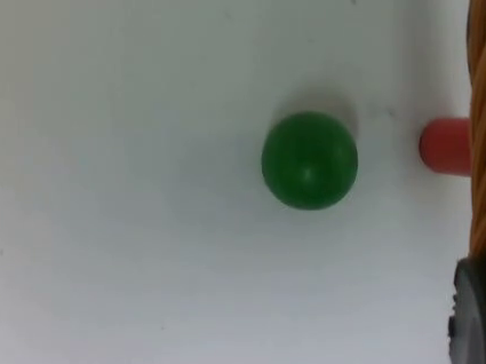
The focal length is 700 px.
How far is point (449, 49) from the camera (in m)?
0.367
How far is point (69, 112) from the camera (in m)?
0.307
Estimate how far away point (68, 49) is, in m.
0.308
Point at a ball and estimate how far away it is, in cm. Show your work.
Position in the image: (310, 159)
Endpoints: (309, 111), (309, 210)
Span in the image = 210 - 111 = 99 px
True span ≈ 4.3 cm
Distance = focal length × true span / span in the image = 700 × 4.3 / 99 = 30.4 cm
